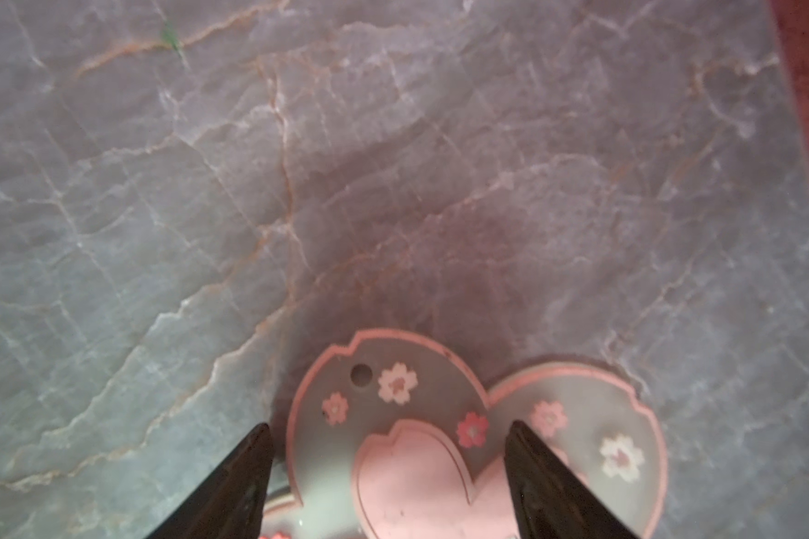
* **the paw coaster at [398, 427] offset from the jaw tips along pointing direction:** 0.5cm.
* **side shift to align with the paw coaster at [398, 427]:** 0.5cm right.
